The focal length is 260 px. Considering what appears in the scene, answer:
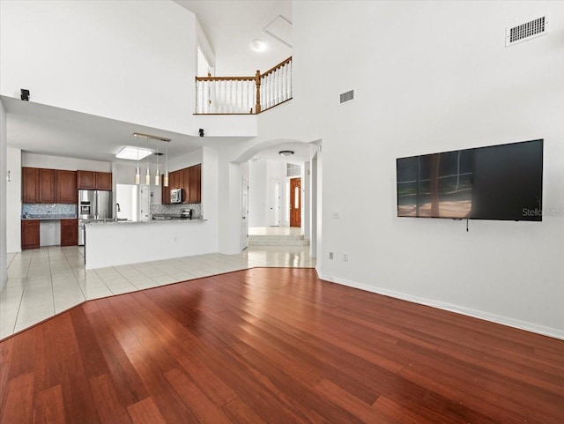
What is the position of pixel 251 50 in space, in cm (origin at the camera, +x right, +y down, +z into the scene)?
(-86, -459, 729)

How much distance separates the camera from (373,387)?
1787mm

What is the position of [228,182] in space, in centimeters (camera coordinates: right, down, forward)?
(-142, -77, 681)

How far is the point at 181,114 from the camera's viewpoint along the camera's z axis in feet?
18.1

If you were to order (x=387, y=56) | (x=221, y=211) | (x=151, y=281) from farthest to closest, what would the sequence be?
(x=221, y=211) > (x=151, y=281) > (x=387, y=56)

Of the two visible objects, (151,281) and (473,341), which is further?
(151,281)

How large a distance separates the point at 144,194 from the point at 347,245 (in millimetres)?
8243

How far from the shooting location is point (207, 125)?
581 cm

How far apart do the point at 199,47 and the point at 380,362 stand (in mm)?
7433

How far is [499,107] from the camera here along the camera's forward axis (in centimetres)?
276

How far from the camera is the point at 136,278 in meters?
4.50

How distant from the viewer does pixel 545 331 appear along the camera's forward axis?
252cm

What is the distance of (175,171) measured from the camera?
8.29 metres

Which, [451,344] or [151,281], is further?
[151,281]

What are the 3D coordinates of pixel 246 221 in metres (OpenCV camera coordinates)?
(-1.12, 0.30, 8.03)

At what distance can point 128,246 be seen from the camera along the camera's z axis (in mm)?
5652

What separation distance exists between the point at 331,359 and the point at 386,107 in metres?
3.30

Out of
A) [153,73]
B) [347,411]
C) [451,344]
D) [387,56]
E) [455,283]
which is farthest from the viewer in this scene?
[153,73]

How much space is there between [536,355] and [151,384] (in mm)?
3093

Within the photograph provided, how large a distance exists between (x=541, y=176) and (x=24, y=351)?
4921mm

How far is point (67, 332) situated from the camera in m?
2.54

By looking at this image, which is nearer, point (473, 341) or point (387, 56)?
point (473, 341)

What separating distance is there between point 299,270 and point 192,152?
15.8 ft
